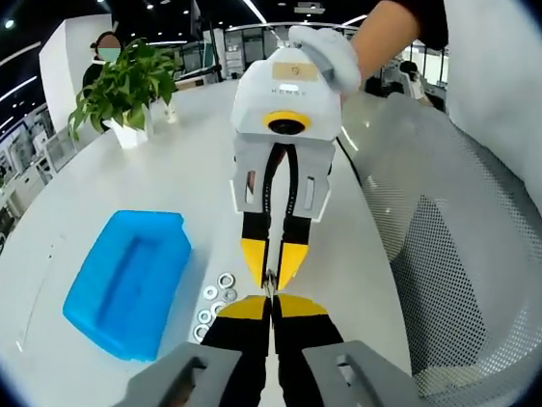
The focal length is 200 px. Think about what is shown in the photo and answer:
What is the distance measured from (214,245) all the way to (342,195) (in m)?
0.198

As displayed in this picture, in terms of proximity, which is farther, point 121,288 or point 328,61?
point 121,288

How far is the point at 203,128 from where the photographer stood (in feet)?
1.864

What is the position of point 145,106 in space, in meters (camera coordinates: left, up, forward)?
(0.361, 0.279, 0.456)

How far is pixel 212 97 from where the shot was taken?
37.74 inches

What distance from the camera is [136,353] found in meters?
0.108

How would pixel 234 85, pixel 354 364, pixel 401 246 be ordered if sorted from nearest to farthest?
pixel 354 364 → pixel 401 246 → pixel 234 85

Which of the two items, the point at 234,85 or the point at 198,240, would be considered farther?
the point at 234,85

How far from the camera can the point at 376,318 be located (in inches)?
6.22

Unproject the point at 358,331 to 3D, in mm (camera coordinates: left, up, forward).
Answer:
(-82, -121, 152)

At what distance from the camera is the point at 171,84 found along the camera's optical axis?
1.640 feet

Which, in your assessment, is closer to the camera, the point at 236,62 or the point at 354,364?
the point at 354,364

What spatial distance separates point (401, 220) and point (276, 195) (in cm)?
18.9

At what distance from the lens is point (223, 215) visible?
28.2 cm

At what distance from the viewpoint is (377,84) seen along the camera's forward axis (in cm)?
398.9

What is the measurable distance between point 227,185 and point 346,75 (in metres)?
0.268

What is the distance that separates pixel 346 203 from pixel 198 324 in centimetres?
24.7

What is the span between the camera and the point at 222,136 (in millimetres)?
502

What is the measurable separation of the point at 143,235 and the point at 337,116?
27.4 centimetres

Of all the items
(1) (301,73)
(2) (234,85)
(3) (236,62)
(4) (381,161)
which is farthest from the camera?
(3) (236,62)

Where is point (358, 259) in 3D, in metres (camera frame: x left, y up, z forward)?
(-0.100, -0.065, 0.213)

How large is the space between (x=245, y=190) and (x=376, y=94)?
5573 mm

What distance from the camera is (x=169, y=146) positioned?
1.640ft
